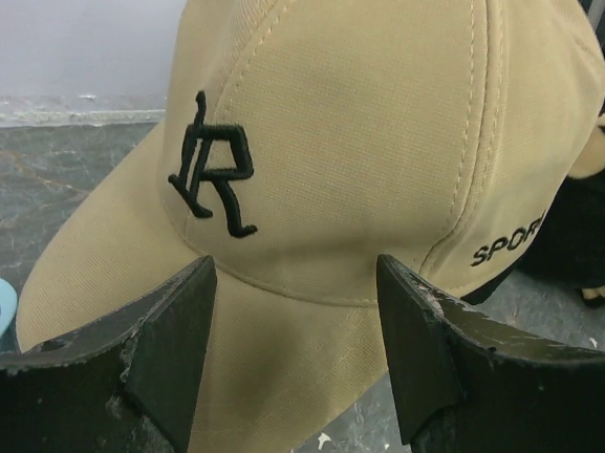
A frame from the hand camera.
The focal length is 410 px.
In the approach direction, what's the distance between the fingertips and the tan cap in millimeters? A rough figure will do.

14 mm

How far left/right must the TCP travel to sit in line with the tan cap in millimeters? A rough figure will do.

30 mm right

